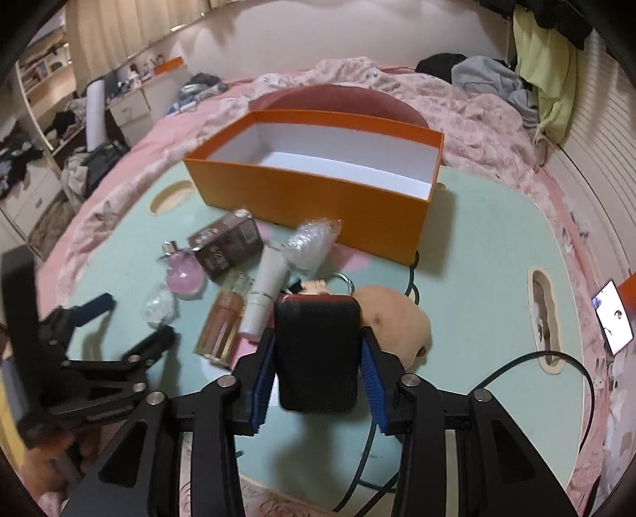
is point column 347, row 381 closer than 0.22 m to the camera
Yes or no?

yes

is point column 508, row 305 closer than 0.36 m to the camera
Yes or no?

yes

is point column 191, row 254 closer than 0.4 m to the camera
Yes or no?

yes

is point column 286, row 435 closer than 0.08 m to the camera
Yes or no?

no

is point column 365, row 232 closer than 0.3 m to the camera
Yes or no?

yes

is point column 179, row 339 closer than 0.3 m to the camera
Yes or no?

yes

